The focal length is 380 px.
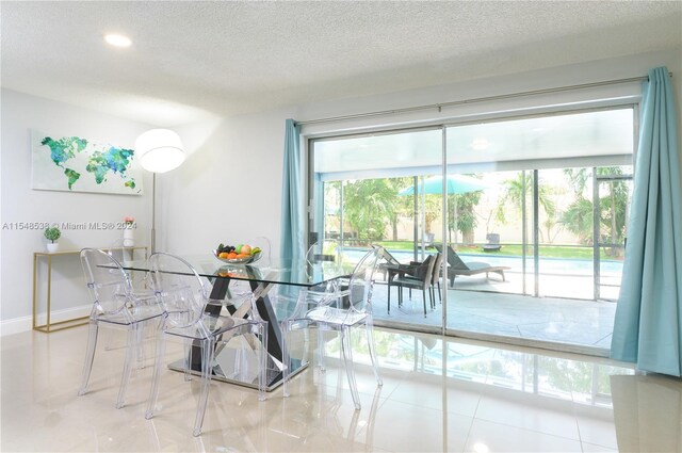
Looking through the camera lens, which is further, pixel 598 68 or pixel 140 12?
pixel 598 68

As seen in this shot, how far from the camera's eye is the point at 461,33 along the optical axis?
2.83m

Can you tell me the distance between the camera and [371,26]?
2.72 meters

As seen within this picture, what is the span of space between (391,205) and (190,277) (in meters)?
2.44

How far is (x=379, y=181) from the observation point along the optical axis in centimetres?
432

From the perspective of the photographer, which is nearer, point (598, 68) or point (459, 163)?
point (598, 68)

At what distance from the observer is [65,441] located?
1979mm

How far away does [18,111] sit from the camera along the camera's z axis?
13.1 feet

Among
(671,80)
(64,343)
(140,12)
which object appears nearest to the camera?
(140,12)

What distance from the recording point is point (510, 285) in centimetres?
381

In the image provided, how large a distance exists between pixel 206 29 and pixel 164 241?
3.53 meters

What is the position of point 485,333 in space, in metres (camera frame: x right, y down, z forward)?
(1.41, 1.04, 3.74)

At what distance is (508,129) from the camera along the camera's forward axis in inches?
147

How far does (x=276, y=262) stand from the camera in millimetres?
3496

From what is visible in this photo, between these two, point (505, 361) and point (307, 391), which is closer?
point (307, 391)

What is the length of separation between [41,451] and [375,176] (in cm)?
351

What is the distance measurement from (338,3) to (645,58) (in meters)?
2.58

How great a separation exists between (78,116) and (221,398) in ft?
12.8

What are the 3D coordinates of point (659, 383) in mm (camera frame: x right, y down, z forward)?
(2293, 1129, 2758)

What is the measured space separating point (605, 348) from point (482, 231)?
1.43 metres

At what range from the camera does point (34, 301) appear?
4047 millimetres

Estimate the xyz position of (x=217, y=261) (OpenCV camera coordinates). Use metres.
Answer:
(-1.11, 0.32, 3.45)

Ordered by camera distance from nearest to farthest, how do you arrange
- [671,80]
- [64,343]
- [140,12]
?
[140,12] → [671,80] → [64,343]
